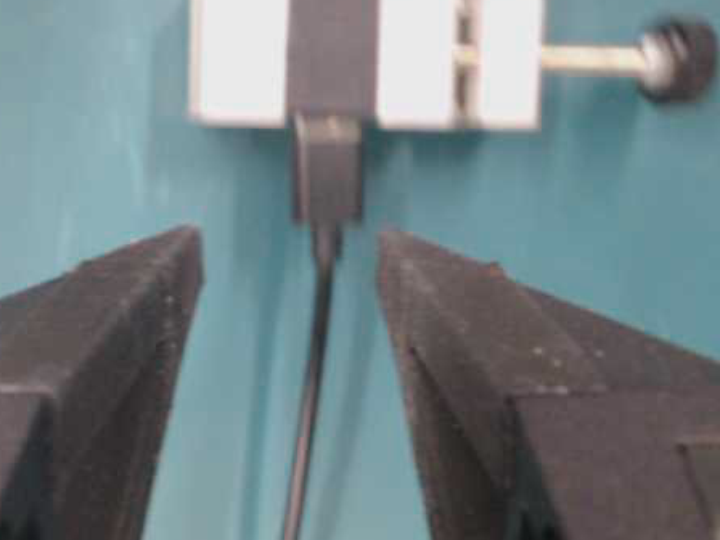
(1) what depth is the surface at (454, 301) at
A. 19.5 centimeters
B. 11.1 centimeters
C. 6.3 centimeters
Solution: B
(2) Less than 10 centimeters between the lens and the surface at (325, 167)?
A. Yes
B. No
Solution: B
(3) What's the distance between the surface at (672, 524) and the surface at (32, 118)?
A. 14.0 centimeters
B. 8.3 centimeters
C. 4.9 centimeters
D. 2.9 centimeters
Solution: A
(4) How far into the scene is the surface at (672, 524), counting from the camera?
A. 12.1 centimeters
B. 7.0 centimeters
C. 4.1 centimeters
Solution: B
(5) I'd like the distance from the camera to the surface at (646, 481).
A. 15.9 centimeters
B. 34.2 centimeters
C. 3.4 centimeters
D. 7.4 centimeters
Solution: D
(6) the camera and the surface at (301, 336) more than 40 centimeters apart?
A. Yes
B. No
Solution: B
